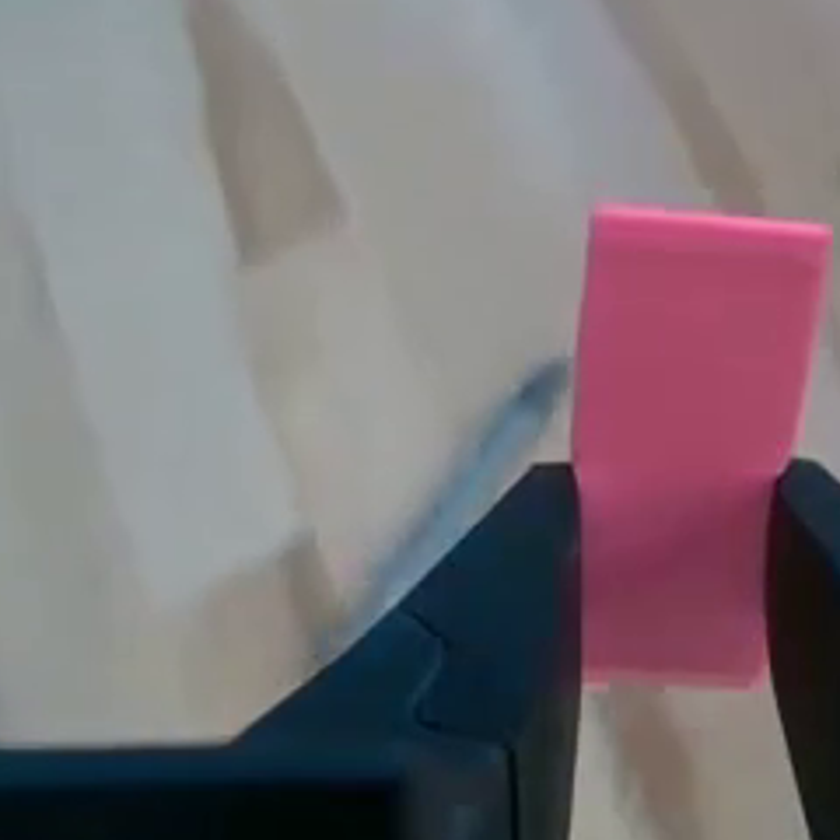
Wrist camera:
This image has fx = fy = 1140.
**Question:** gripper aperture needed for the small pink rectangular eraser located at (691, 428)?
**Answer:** 1.8 centimeters

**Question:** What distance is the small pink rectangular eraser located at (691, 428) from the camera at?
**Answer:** 9.8 centimeters

